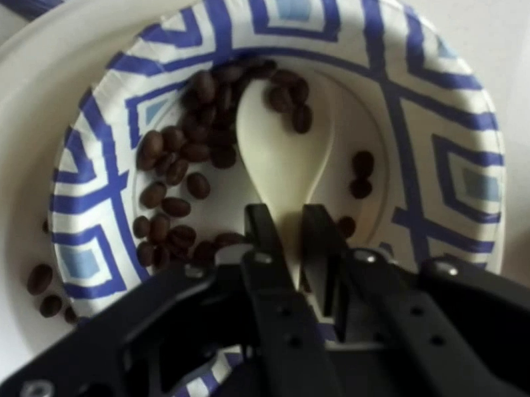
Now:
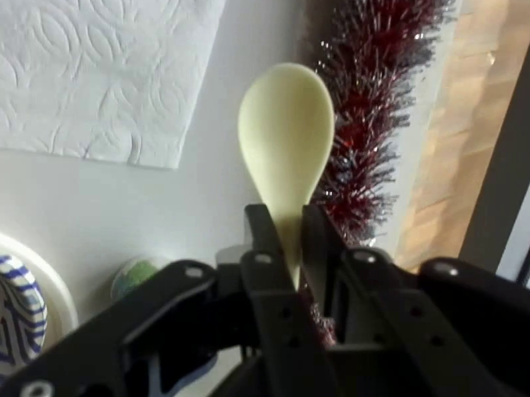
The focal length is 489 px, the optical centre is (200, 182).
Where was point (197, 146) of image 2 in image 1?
out of view
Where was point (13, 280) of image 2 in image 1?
[463, 139]
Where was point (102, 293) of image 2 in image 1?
[522, 251]
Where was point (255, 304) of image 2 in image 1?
on the gripper
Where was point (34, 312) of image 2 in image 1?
[484, 213]
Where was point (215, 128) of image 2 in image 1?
out of view
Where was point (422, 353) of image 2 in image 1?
on the gripper
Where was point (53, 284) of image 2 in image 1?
hidden
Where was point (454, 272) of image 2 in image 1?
on the gripper
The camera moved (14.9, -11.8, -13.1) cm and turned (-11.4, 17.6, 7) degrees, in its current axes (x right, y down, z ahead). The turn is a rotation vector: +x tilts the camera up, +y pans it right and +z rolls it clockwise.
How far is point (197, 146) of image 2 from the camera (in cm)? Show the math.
Match in image 1: out of view, so can't triangulate
Depth by eye ≈ 37.0 cm
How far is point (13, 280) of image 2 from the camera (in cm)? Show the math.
Match in image 1: (463, 139)
Lens distortion: small
Corrected for the turn = (463, 139) rotated by (11.4, -17.6, -7) degrees = (287, 26)
Shift in x = 287 - 13 = 274 px
Pixels from centre = 287 - 200 = 87 px
Depth = (focal length × move right - pixels from centre × move ahead) / shift = (489 × 14.9 - 87 × (-13.1)) / 274 = (7286.1 - (-1139.7)) / 274 = 8425.8 / 274 = 30.8 cm
